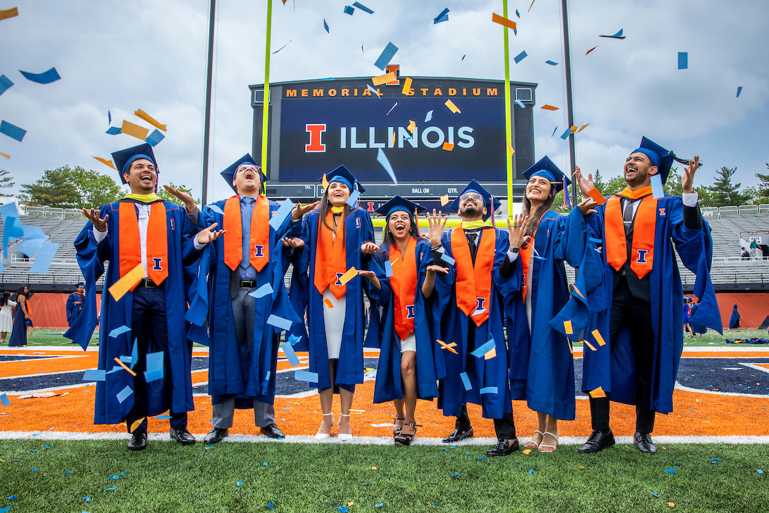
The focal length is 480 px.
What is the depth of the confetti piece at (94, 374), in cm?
287.1
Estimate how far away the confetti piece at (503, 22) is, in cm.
706.4
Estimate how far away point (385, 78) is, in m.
7.75
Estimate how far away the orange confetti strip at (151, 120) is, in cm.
343.6
